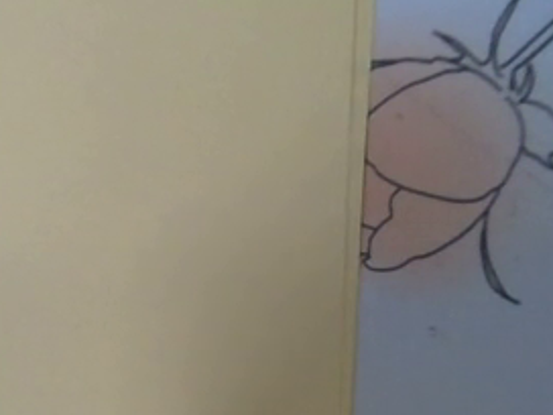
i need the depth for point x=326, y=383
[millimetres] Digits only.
73
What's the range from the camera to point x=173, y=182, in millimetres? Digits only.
81
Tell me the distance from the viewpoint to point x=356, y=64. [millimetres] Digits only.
67
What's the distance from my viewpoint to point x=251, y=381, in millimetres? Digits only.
78
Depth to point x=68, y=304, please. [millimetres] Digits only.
95
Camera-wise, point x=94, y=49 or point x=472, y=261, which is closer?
point x=472, y=261
